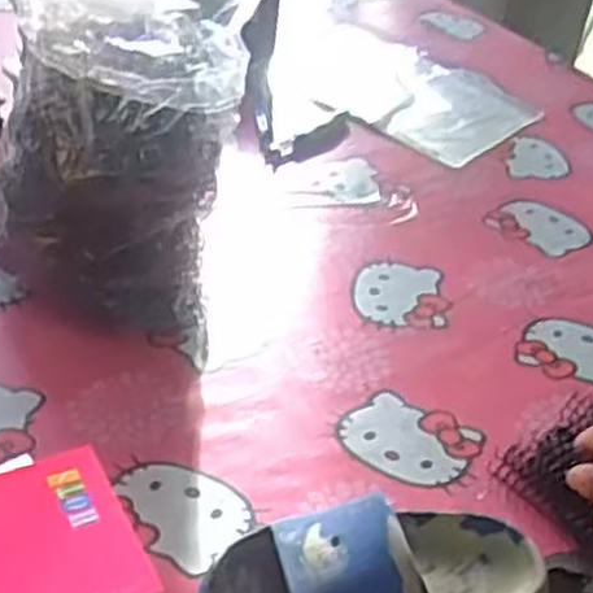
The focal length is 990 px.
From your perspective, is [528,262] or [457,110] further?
[457,110]

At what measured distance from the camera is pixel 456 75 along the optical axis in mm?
1081

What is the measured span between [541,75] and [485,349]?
0.534m

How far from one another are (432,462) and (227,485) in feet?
0.410

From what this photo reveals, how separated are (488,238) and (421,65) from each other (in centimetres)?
36.5

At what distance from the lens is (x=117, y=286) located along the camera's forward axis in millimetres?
631

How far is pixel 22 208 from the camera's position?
616 mm

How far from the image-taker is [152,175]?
1.949ft

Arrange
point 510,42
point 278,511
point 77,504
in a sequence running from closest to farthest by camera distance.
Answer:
point 77,504 → point 278,511 → point 510,42

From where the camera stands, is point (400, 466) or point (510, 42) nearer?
point (400, 466)

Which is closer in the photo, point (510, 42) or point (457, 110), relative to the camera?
point (457, 110)

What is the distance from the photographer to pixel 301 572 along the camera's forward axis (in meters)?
0.455

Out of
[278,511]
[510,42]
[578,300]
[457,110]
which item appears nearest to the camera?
[278,511]

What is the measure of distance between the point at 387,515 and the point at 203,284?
0.285 meters

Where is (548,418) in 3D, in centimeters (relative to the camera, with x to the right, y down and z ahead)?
(15.7, 7.6, 61.8)

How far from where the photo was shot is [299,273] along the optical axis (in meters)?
0.734

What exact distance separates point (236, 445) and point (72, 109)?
0.217 metres

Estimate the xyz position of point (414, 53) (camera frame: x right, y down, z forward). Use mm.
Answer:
(133, -273, 1142)

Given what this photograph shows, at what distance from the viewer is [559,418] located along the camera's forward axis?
615mm

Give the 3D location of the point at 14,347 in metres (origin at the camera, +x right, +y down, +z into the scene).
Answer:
(-0.180, 0.032, 0.627)

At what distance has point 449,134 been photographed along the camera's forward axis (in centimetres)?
97.1

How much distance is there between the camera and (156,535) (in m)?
0.517

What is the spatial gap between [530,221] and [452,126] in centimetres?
18.3
